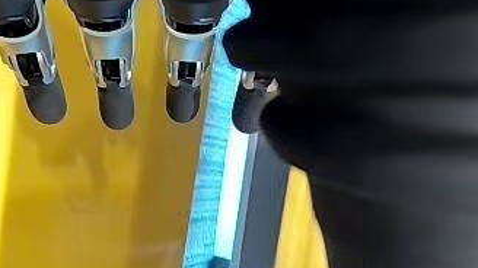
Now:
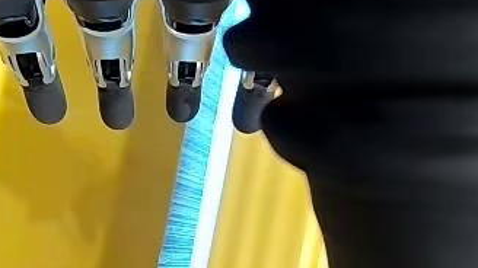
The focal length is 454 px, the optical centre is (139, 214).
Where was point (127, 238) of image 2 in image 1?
[165, 150]
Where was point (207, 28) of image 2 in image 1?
on the gripper
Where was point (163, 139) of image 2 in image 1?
hidden
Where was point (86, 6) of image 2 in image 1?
on the gripper
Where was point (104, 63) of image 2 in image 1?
on the gripper
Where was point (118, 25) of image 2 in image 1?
on the gripper
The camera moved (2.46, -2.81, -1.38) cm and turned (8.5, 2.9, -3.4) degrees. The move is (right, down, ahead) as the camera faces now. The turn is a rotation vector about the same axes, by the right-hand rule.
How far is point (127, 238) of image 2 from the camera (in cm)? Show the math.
In image 1: (165, 150)
Lens distortion: small
Without the rotation = (165, 150) rotated by (-8.5, -2.9, 3.4) degrees = (144, 219)
Shift in y = 219 - 238 = -19 px
Pixels from centre = 219 - 214 = 5 px
Depth = (focal length * move down - pixels from centre * move ahead) / shift = (454 * (-2.81) - 5 * (-1.38)) / (-19) = (-1275.74 - (-6.9)) / (-19) = -1268.84 / (-19) = 66.8 cm
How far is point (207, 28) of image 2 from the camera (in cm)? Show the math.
In image 1: it moves with the camera, so can't triangulate
Depth ~ 13.4 cm
